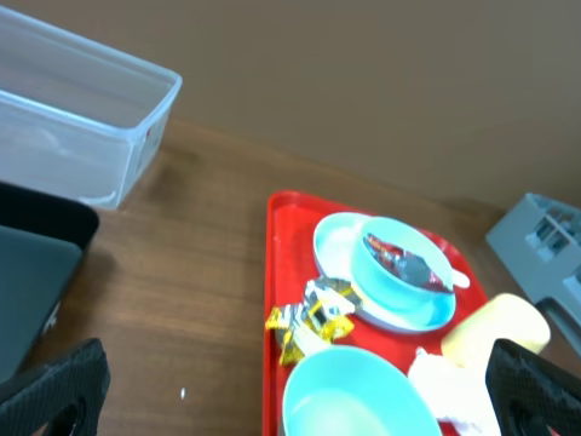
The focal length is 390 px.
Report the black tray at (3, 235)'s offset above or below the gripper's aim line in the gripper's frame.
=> down: 81 mm
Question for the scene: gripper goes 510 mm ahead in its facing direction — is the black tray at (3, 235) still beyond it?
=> no
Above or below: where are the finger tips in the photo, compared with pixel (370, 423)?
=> above
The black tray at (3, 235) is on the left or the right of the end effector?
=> left
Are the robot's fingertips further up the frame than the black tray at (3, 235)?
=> no
